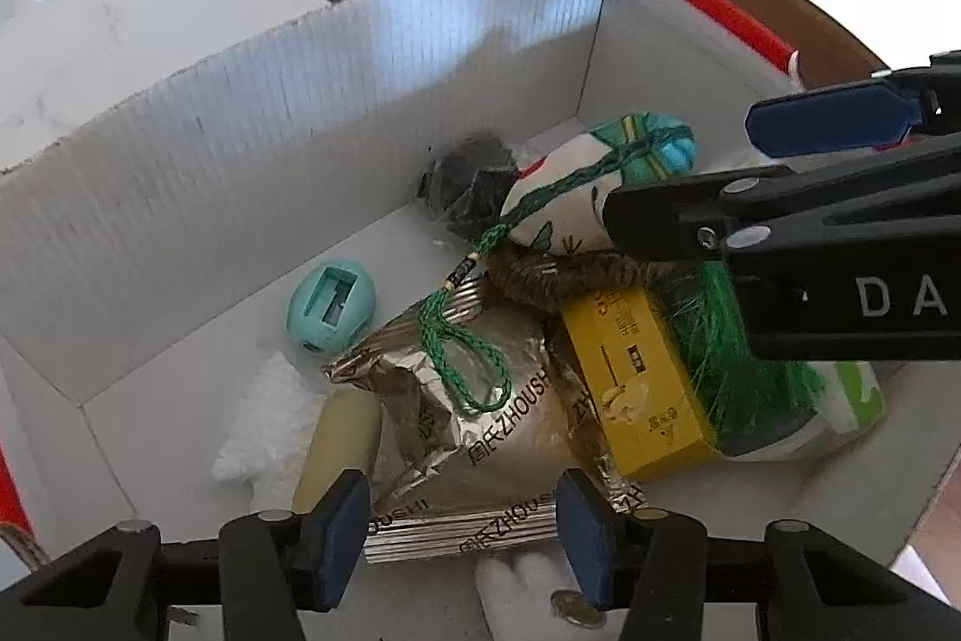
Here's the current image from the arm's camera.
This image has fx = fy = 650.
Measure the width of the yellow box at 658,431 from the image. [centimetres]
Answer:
I'd estimate 3.2 cm.
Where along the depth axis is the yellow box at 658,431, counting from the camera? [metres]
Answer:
Depth: 0.199 m.
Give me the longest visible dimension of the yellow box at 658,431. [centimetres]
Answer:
I'd put the yellow box at 658,431 at 6.6 cm.
